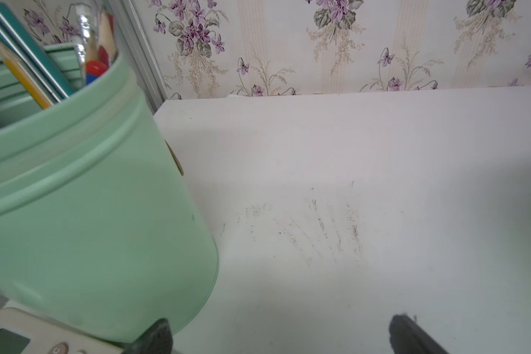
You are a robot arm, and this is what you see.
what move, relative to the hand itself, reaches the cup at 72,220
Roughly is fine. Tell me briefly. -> Looks like 8 centimetres left, 3 centimetres up and 2 centimetres forward.
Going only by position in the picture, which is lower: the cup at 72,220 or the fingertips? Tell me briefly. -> In the picture, the fingertips appear lower than the cup at 72,220.
